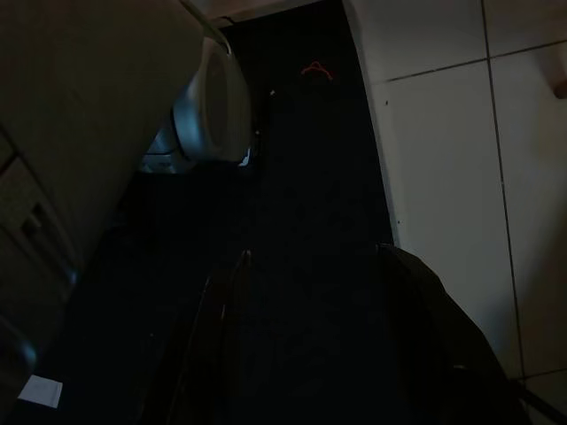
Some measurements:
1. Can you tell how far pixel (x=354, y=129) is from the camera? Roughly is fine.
approx. 615mm
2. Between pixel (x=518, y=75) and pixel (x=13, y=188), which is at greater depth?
pixel (x=518, y=75)
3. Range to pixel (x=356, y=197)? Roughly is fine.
approx. 626mm
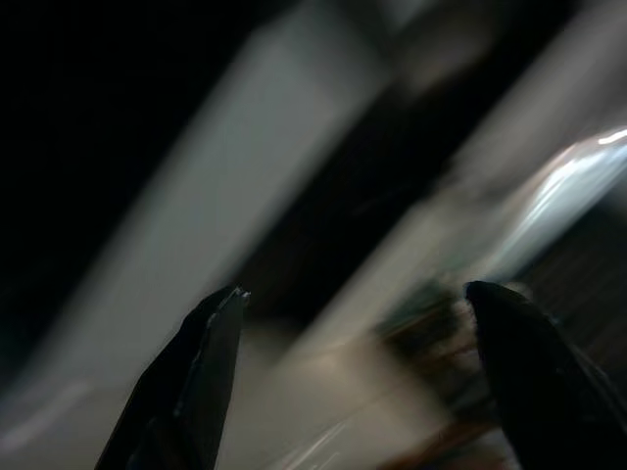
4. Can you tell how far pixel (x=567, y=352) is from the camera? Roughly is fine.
approx. 73mm
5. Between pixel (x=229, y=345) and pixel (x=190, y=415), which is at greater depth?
pixel (x=229, y=345)
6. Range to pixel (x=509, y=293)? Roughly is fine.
approx. 94mm
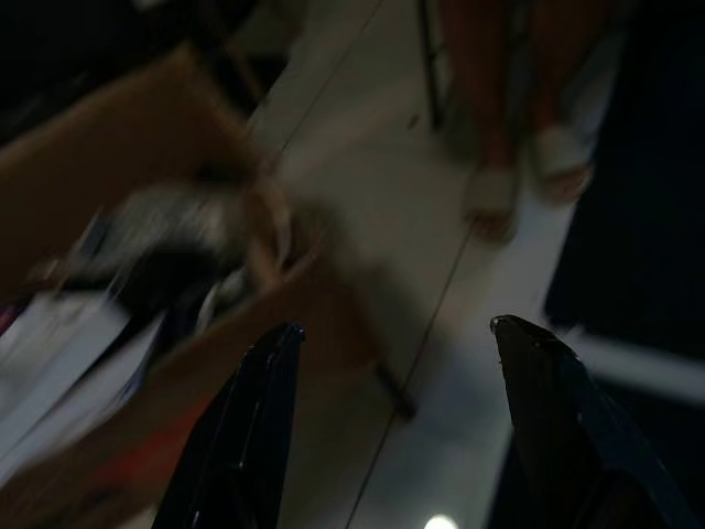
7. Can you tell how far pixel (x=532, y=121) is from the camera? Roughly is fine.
approx. 956mm
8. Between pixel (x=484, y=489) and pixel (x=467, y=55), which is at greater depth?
pixel (x=467, y=55)
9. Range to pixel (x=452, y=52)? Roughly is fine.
approx. 842mm
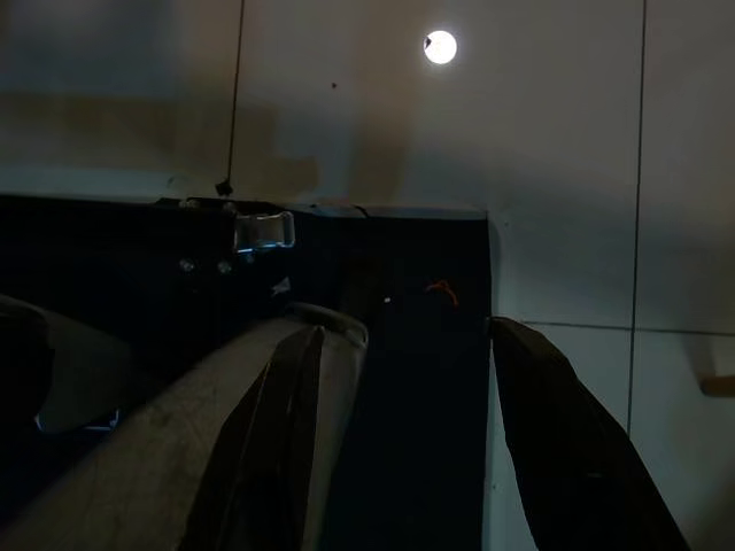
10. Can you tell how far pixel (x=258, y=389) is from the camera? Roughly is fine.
approx. 83mm
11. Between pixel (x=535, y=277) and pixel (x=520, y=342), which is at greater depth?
pixel (x=535, y=277)
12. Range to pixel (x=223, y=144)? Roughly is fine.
approx. 715mm
